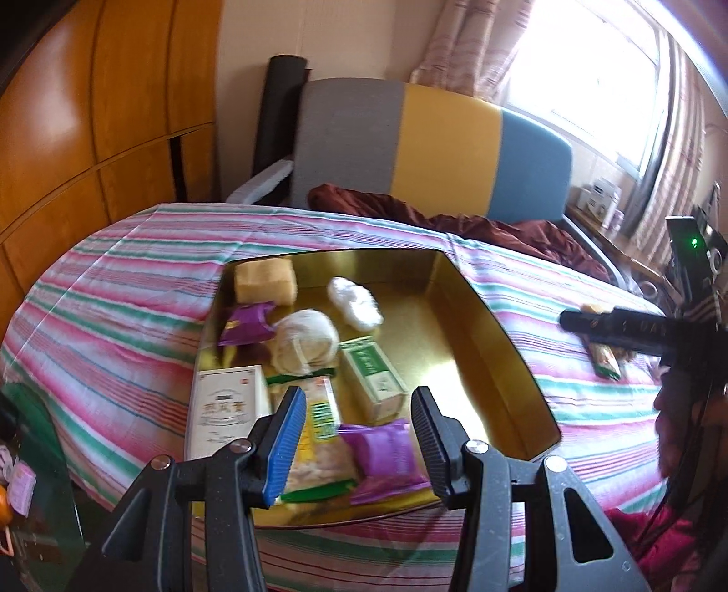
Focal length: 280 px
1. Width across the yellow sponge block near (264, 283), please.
Roughly 4.8 centimetres.
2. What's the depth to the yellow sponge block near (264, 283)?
Roughly 27.9 centimetres.
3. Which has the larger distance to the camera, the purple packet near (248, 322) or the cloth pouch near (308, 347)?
The purple packet.
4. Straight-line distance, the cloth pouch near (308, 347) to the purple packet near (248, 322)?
Roughly 7.9 centimetres.
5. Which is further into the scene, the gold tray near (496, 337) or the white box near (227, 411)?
The gold tray.
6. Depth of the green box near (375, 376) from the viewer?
Roughly 22.5 centimetres.
